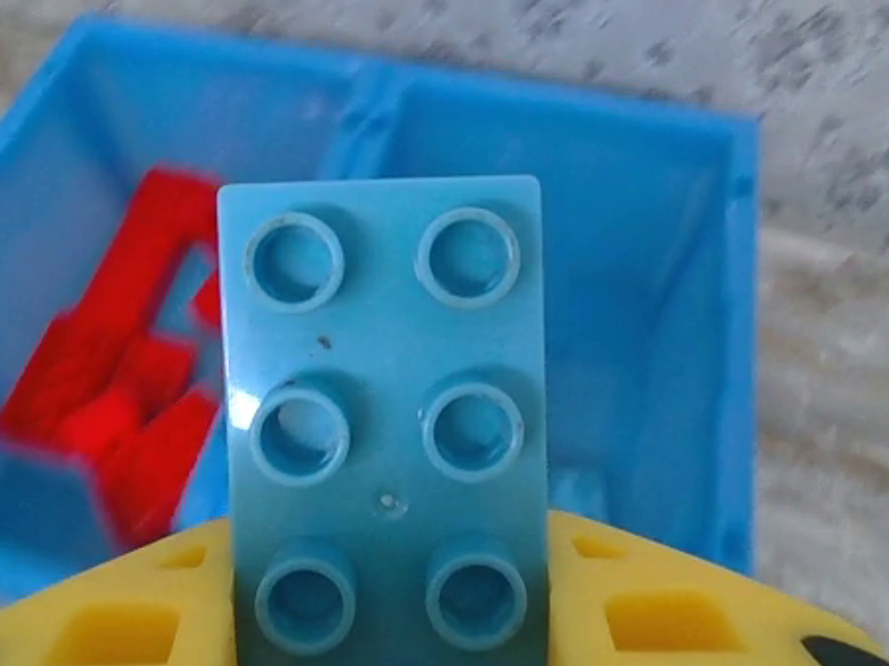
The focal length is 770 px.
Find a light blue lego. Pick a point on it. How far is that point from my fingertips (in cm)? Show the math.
Where the fingertips would meet: at (389, 556), depth ≈ 9.3 cm
Light blue lego: at (385, 314), depth ≈ 7.3 cm
Forward = object depth - fingertip depth = 7.3 - 9.3 = -2.0 cm
Right of the fingertips ≈ -0.1 cm
Down from the fingertips ≈ -3.1 cm
Distance = √(forward² + right² + down²) = √((-2.0)² + (-0.1)² + (-3.1)²) = 3.7 cm
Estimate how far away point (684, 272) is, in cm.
33.0
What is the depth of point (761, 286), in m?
0.396
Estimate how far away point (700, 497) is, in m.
0.239
